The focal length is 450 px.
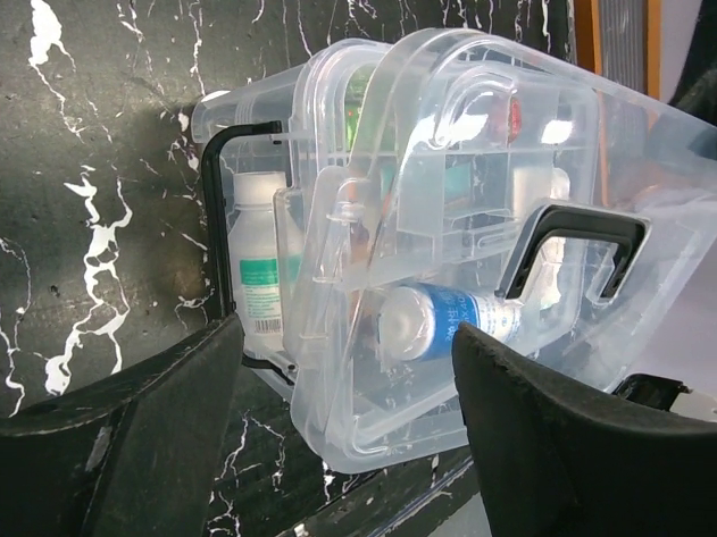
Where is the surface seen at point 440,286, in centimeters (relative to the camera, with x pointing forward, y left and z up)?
(20.5, -3.7, -0.8)

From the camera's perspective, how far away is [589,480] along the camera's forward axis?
0.201 feet

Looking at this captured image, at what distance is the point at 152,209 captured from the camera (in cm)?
23.5

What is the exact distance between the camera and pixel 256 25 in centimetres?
25.3

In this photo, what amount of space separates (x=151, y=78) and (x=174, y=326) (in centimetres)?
13.4

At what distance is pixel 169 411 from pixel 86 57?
0.194 metres

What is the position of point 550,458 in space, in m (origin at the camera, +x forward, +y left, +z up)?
(0.073, -0.032, -0.031)

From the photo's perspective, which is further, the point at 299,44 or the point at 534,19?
the point at 534,19

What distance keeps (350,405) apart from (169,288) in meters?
0.134

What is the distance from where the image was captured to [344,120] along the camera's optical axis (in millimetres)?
148

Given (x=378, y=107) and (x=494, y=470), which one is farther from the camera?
(x=378, y=107)

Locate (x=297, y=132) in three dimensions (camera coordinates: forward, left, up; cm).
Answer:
(14.0, 1.9, 4.3)

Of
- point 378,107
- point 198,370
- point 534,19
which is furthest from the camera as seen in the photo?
point 534,19

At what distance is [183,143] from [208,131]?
1.6cm

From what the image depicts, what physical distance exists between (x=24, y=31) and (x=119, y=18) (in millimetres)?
41

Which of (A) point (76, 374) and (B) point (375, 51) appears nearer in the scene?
(B) point (375, 51)

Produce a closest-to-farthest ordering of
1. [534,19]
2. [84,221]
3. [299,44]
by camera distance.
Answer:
[84,221] < [299,44] < [534,19]

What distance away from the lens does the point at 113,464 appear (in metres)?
0.067

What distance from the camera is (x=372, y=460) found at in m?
0.180

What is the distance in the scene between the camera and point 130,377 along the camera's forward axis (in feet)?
0.298

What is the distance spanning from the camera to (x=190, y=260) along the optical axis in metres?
0.254

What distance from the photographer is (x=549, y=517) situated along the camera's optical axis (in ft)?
0.243

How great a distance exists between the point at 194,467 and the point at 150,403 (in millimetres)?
31
